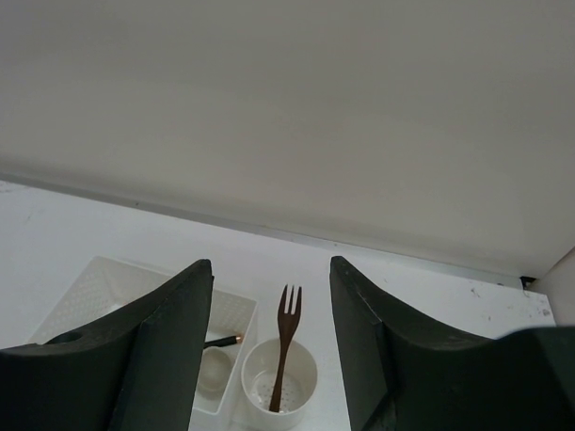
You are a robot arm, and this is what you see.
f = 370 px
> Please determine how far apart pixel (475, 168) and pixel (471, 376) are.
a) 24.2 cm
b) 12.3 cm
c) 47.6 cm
c
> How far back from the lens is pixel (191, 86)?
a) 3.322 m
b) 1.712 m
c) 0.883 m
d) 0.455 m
d
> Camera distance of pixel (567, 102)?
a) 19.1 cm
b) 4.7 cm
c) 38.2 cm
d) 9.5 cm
c
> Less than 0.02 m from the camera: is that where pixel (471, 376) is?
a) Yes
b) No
b
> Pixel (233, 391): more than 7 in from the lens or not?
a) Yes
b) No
a
